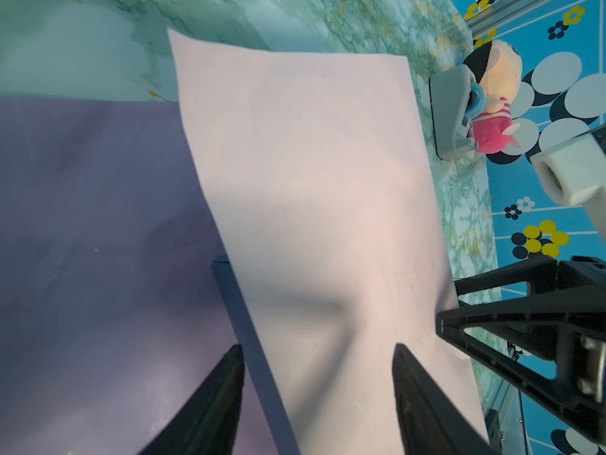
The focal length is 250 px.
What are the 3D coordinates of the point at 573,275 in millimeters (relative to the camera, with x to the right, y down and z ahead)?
(167, 28, 149)

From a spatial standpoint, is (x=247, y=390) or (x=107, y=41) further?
(x=247, y=390)

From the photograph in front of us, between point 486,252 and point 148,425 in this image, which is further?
point 486,252

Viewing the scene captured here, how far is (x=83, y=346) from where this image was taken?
111 mm

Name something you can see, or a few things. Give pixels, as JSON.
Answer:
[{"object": "dark navy-blue cardboard gift box", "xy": [236, 300]}]

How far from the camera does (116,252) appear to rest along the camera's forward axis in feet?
0.388

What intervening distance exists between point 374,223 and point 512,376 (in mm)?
115

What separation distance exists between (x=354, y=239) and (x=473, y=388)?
0.178 meters

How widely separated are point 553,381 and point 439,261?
0.254ft

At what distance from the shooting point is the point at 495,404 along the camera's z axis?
454mm

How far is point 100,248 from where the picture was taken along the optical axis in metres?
0.115

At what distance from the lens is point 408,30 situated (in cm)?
32.1

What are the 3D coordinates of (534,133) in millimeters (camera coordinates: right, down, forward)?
(509, -192, 517)

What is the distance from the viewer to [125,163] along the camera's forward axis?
0.120m

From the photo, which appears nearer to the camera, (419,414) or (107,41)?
(419,414)

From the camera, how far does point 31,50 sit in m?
0.102

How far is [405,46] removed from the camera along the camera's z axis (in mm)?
312

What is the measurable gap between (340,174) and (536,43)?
718 millimetres
